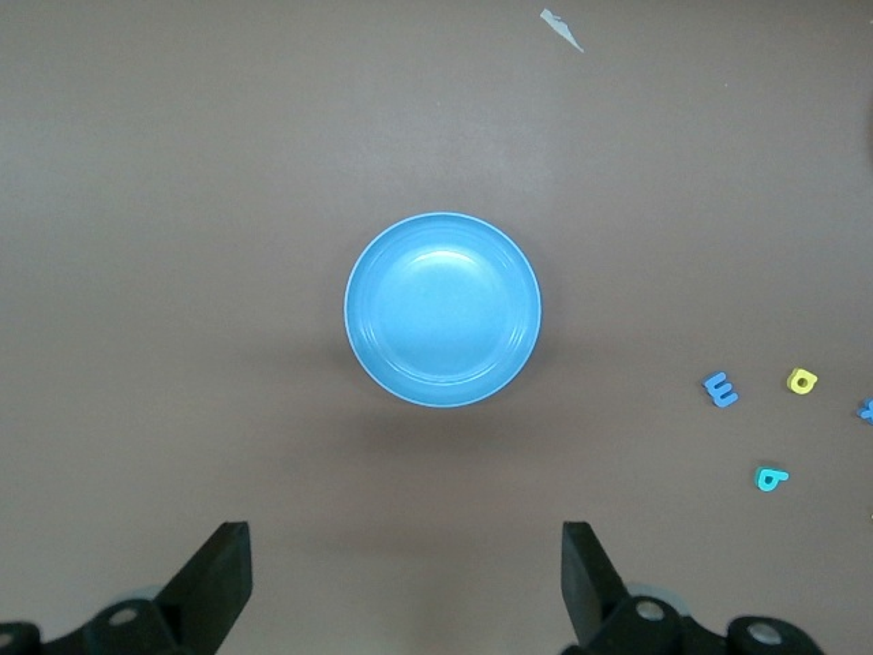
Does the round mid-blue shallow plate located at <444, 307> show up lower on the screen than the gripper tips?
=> Nope.
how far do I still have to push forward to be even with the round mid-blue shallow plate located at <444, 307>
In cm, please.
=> 39.0 centimetres.
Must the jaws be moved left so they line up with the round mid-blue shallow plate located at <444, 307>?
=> Nope.
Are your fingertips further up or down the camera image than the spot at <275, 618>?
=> Up.
